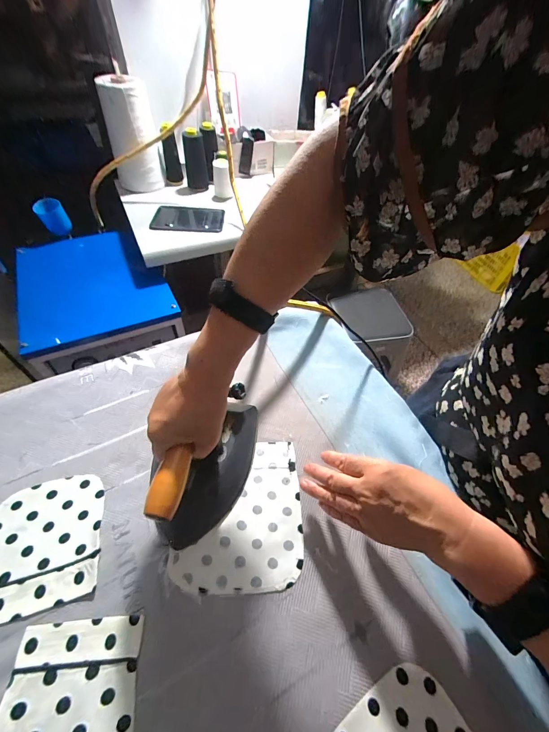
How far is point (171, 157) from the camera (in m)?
1.037
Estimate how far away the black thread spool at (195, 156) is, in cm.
108.6
